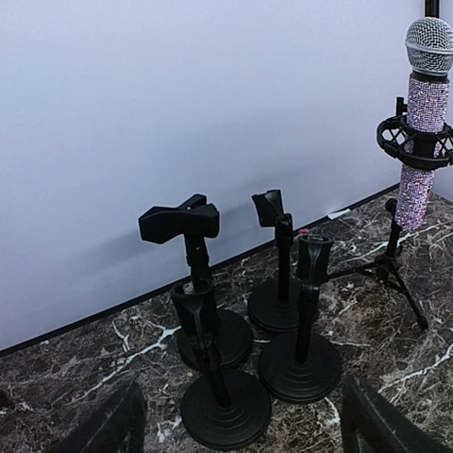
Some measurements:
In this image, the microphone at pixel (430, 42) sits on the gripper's right.
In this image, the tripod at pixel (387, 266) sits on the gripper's right.
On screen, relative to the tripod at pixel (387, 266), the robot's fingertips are lower.
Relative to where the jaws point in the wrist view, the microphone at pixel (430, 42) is 0.147 metres up.
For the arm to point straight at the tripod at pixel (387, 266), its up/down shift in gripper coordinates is 0.159 metres down.
